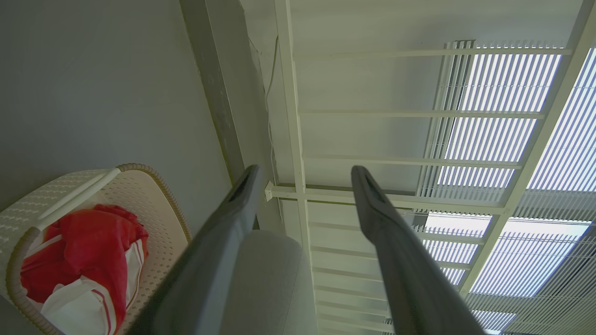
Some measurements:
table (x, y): no table in view
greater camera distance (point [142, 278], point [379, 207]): point [142, 278]
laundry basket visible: yes
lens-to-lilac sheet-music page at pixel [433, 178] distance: can't see any lilac sheet-music page
